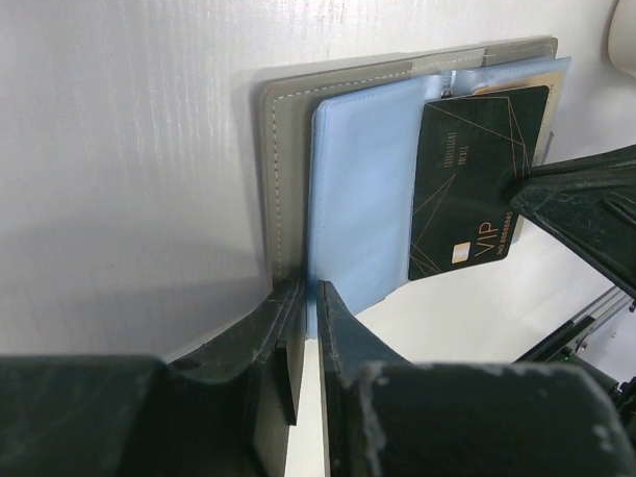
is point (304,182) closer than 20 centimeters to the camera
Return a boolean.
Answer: True
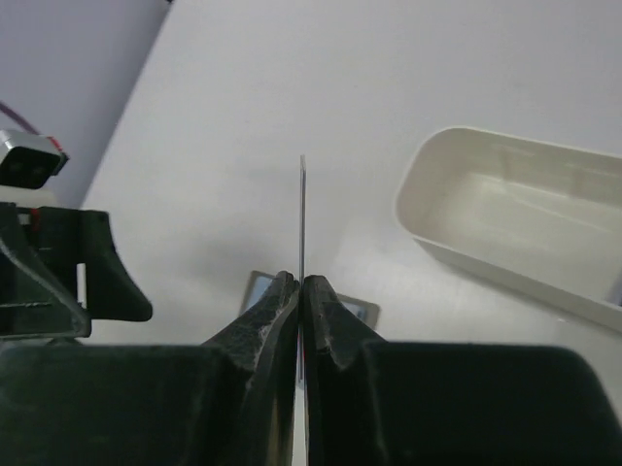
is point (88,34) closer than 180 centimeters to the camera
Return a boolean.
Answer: True
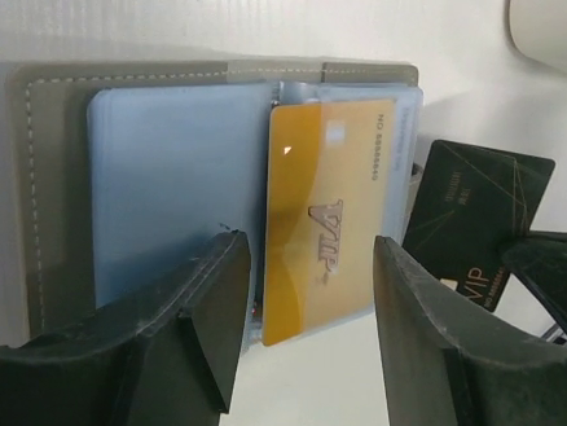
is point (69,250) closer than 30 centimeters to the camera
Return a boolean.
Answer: True
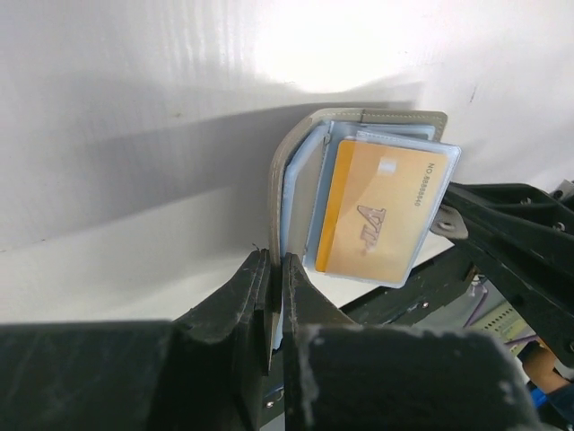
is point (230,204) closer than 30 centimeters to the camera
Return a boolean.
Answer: True
